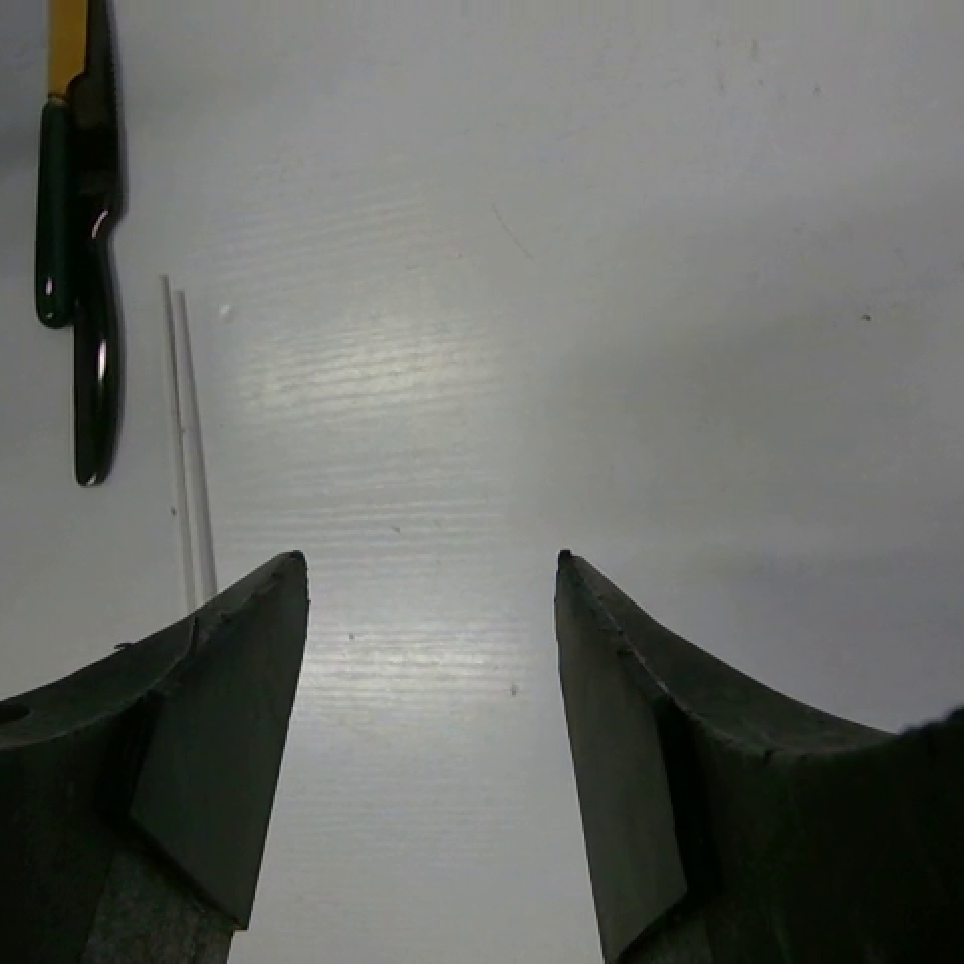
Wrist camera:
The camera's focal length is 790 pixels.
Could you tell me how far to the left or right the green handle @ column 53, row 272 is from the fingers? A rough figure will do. Left: 15 cm.
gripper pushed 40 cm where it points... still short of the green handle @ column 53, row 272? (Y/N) N.
